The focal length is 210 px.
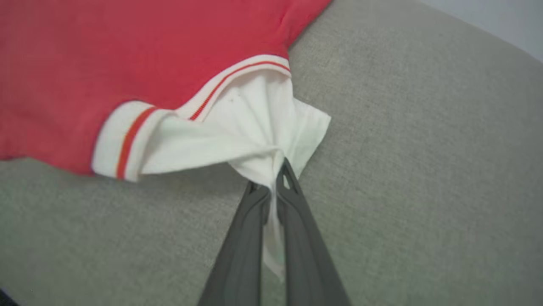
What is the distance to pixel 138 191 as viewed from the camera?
12.8 cm

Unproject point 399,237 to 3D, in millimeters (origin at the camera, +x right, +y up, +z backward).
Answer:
(85, -57, -133)

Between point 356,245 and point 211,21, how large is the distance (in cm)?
21.1

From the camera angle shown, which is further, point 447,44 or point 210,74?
point 447,44

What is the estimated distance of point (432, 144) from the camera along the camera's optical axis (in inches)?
6.49

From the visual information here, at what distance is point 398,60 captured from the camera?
7.86 inches

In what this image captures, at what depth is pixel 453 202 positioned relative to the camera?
0.15 m

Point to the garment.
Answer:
[237,123]

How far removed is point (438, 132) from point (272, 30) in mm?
168

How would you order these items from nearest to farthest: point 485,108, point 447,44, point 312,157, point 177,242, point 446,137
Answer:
1. point 177,242
2. point 312,157
3. point 446,137
4. point 485,108
5. point 447,44

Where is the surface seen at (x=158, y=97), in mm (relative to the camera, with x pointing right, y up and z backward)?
(-79, 38, -145)

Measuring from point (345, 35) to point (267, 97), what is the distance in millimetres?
129

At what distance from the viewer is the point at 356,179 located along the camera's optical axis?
14.4 cm

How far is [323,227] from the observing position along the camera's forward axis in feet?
0.43

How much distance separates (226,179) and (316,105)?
8.9 centimetres

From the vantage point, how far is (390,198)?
142mm

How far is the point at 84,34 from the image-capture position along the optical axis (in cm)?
15.9

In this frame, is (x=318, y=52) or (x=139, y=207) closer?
(x=139, y=207)
